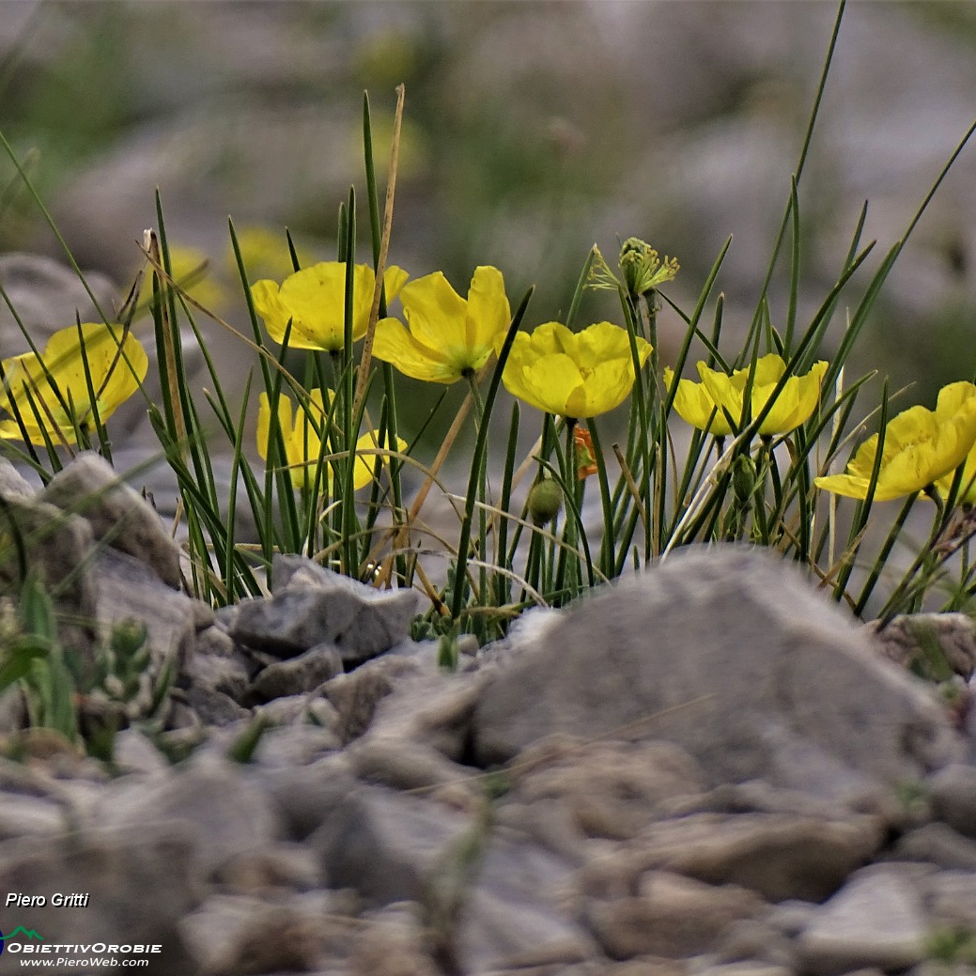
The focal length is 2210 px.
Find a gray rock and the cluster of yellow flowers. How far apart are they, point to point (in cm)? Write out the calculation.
Gray rock: at (720, 680), depth ≈ 46.5 cm
Cluster of yellow flowers: at (592, 391), depth ≈ 55.7 cm
Difference in the image plane ≈ 7.0 cm
Depth difference = 55.7 − 46.5 = 9.2 cm
Total distance = √(difference in the image plane² + depth difference²) = √(7.0² + 9.2²) = 11.6 cm
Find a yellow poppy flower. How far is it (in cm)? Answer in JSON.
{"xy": [916, 446], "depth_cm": 54.0}
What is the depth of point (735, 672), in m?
0.46
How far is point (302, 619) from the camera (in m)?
0.52
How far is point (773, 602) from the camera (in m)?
0.47
